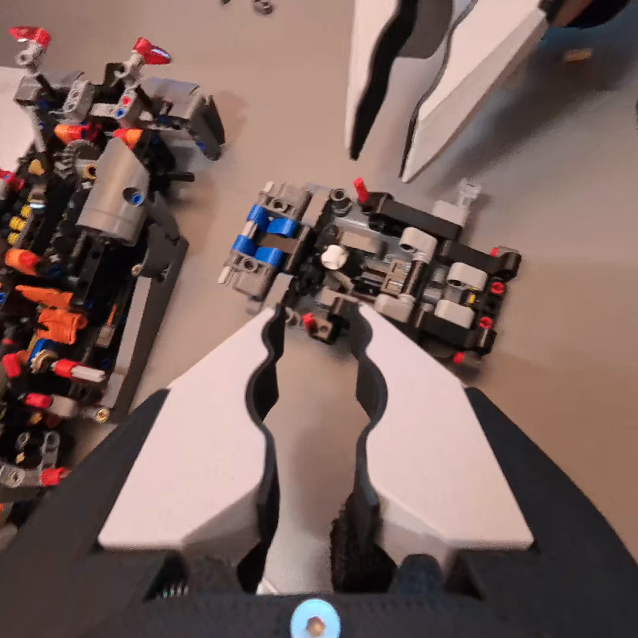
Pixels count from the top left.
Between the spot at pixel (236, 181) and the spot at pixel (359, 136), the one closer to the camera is the spot at pixel (359, 136).
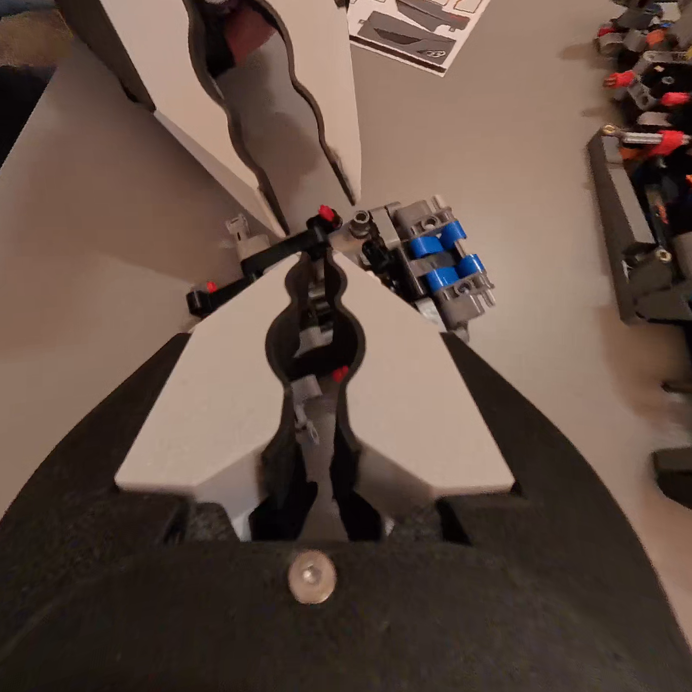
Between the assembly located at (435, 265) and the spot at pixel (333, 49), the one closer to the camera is the spot at pixel (333, 49).
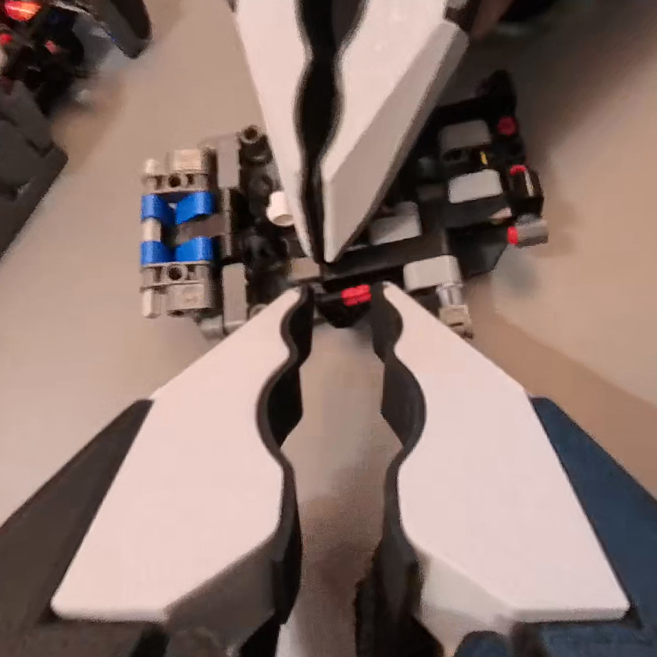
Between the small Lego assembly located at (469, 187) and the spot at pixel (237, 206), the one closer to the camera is the small Lego assembly located at (469, 187).
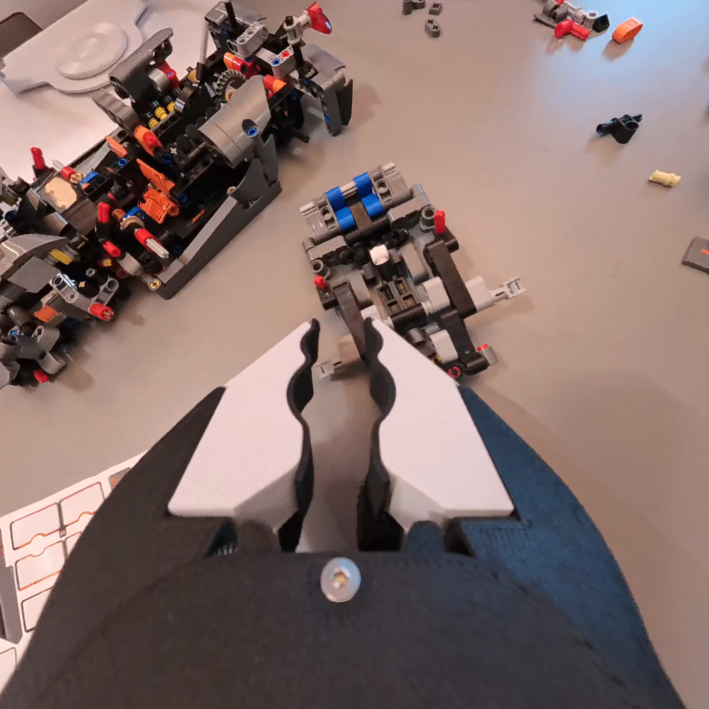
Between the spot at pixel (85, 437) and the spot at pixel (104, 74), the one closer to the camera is the spot at pixel (85, 437).
